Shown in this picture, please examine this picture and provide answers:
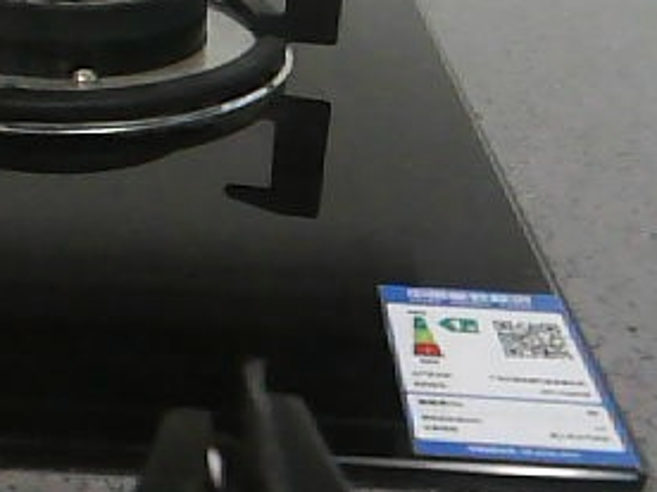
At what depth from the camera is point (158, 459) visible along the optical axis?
9.7 centimetres

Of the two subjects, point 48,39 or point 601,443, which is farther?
point 48,39

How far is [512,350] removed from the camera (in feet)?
0.931

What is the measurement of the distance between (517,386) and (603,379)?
0.022 metres

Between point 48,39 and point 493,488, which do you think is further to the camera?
point 48,39

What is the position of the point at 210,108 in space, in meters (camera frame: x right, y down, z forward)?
(-0.039, -0.046, 0.386)

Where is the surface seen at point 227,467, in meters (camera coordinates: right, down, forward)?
(-0.009, 0.019, 0.101)

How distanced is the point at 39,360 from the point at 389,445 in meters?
0.079

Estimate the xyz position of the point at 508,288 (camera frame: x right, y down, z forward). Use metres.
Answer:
(0.046, 0.011, 0.309)

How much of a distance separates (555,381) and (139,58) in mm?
192

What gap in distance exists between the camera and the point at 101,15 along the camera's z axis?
1.258 ft

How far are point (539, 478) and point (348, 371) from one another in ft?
0.156

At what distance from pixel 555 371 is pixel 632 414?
0.019m

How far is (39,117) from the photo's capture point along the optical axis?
359mm

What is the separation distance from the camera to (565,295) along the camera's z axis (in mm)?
322

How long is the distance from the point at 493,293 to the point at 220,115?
12.5cm

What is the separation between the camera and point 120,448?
0.778 ft

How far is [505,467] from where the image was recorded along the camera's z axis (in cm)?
24.6

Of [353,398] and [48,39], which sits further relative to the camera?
[48,39]

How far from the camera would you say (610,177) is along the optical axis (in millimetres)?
397

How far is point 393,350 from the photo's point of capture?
0.913ft
